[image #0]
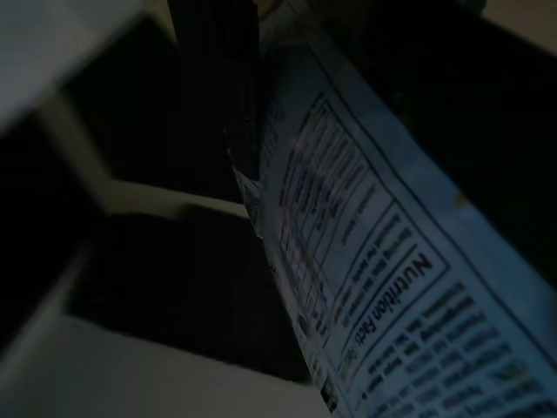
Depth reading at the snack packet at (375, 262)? ~7.1 cm
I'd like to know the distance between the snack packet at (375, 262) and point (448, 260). ~1.5 cm
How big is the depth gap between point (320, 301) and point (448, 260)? ~2.5 cm
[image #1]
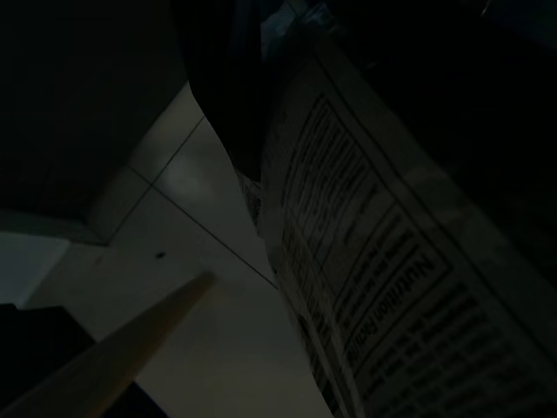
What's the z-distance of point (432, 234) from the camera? ~6.6 cm
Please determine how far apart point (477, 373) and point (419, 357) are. ~1.2 cm
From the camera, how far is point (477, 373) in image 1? ~6.3 cm
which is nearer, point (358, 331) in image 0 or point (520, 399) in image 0 point (520, 399) in image 0
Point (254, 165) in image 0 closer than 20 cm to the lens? yep
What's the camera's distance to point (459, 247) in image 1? ~6.3 cm
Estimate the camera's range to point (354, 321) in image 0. ~7.7 cm
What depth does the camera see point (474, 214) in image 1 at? ~6.2 cm
